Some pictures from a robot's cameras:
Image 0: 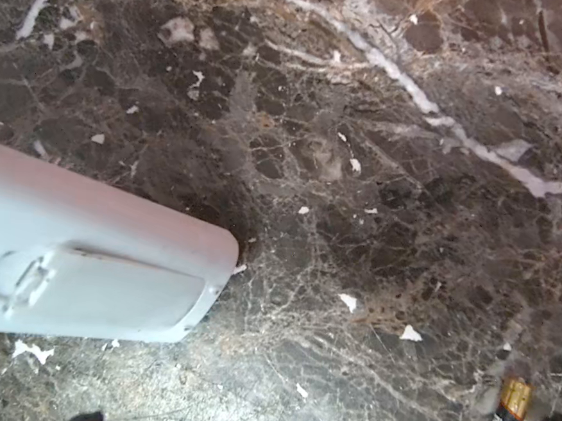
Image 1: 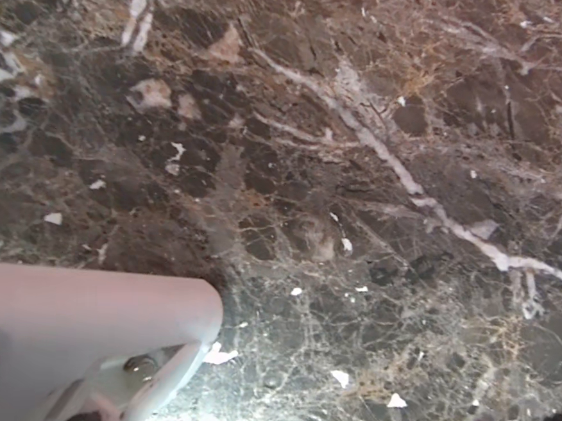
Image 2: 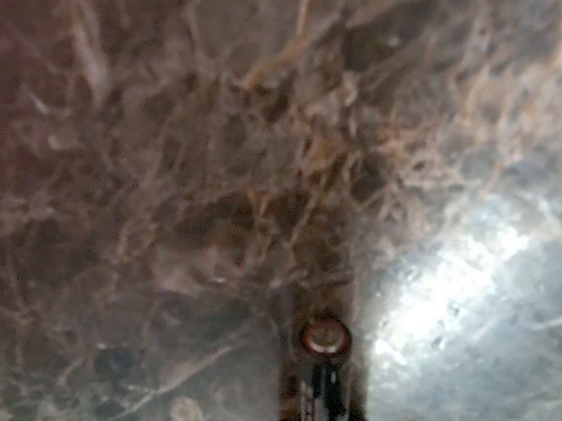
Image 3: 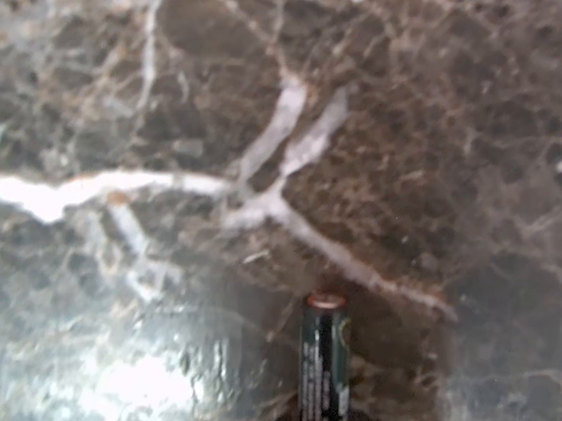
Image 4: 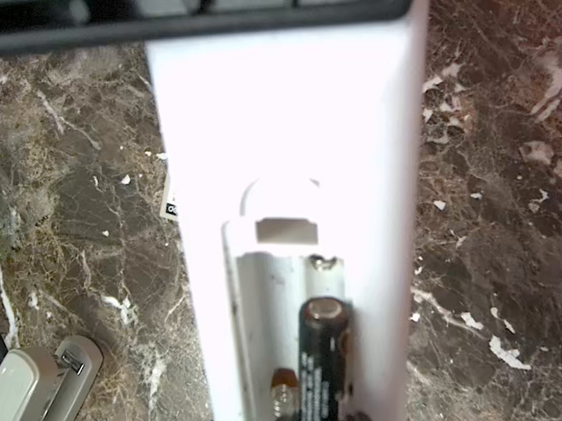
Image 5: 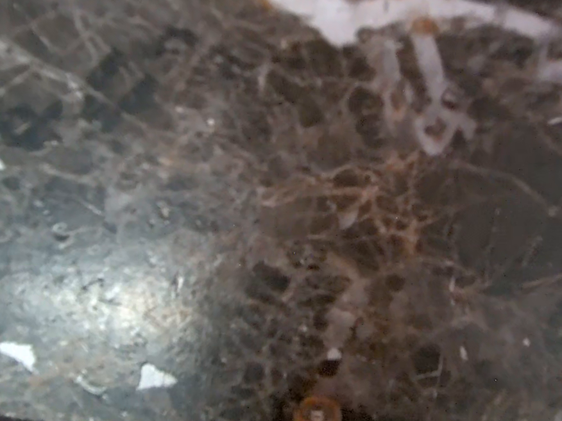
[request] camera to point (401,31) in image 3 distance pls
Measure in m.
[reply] 0.081 m.
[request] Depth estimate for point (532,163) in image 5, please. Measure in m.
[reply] 0.078 m.
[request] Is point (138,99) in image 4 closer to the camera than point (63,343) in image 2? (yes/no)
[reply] No.
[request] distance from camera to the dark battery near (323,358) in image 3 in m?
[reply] 0.085 m.
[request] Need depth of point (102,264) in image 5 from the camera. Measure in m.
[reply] 0.090 m.
